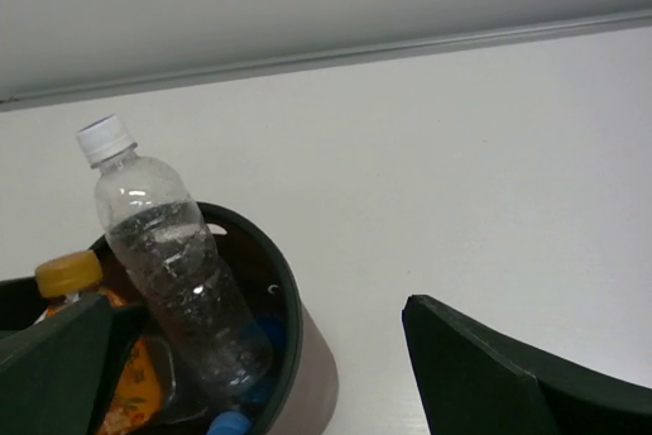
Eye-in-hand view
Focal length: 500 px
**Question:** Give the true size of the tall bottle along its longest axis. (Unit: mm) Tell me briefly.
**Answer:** It's about 213 millimetres long.

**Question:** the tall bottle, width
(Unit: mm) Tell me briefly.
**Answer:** I'd estimate 62 millimetres.

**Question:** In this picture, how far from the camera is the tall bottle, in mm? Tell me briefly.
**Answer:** Approximately 319 millimetres.

